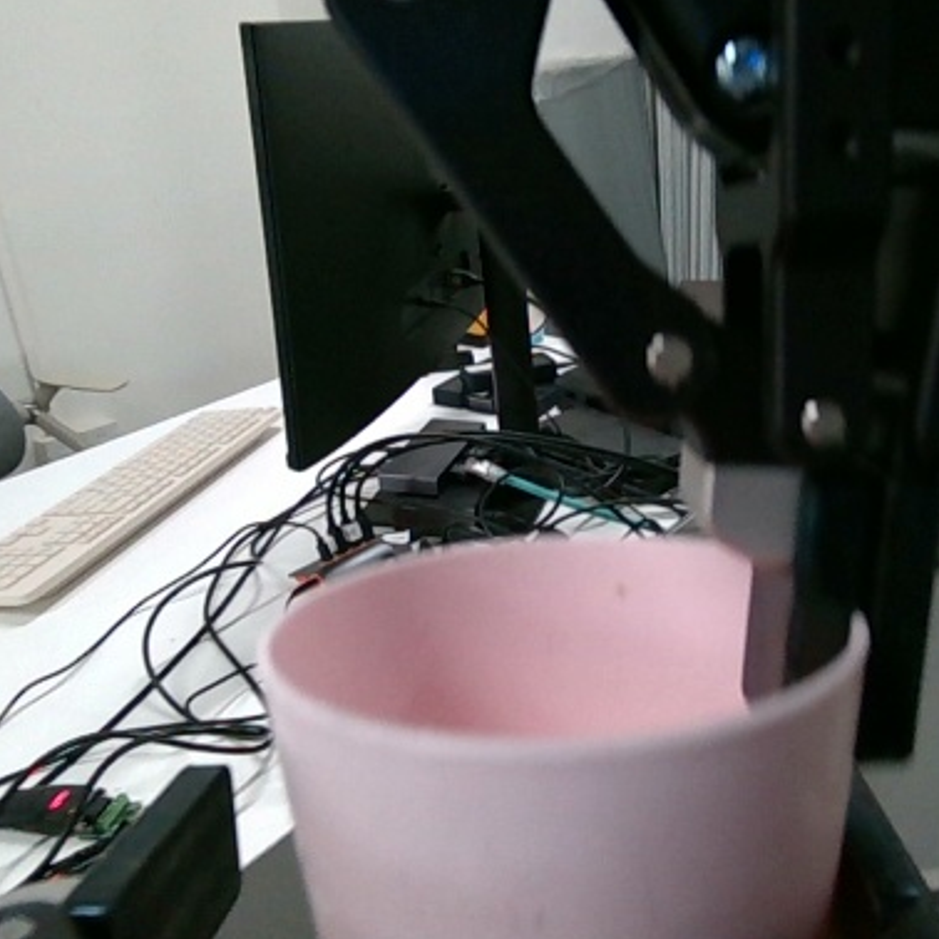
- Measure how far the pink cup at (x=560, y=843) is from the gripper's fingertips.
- 0.071 meters
